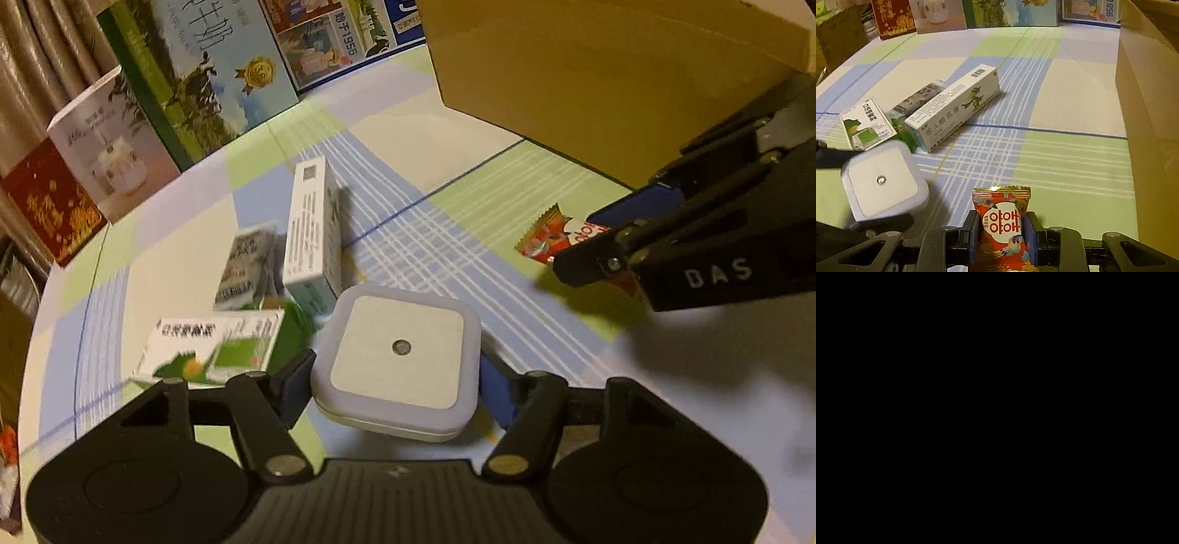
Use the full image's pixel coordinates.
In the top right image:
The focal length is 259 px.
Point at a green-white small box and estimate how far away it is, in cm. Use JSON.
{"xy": [869, 123], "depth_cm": 27.9}
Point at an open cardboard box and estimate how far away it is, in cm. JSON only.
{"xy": [1174, 111], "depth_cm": 11.8}
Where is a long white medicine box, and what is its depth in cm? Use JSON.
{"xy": [956, 113], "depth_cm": 28.3}
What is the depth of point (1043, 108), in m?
0.30
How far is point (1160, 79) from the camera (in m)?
0.14
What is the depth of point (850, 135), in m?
0.27
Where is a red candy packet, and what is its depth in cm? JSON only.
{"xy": [1002, 228], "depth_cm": 13.8}
